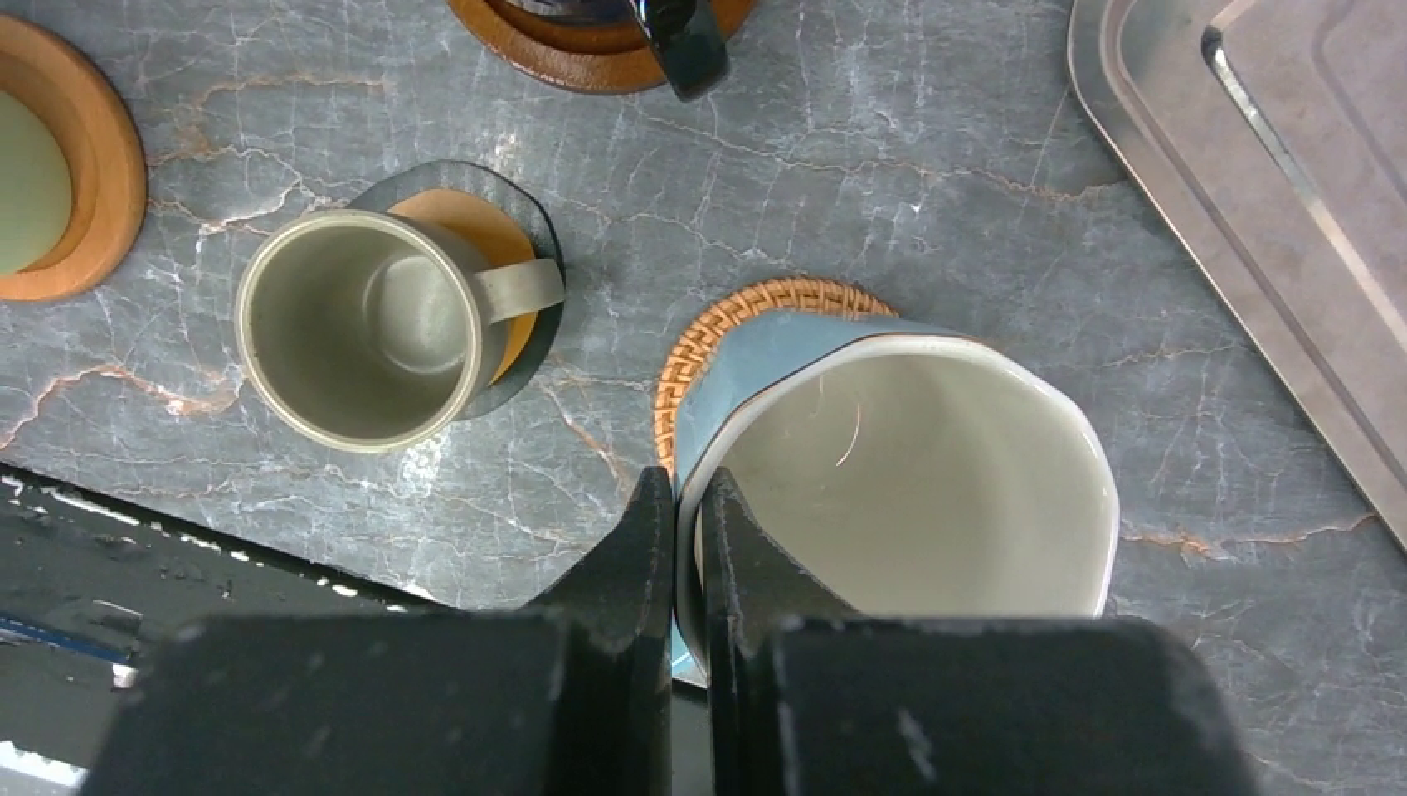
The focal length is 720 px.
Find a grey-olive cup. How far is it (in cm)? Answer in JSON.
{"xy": [374, 302], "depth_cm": 23.8}
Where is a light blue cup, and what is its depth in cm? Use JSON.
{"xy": [916, 463], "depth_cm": 17.9}
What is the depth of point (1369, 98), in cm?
22.1
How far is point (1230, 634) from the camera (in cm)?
26.6
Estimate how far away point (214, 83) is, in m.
0.230
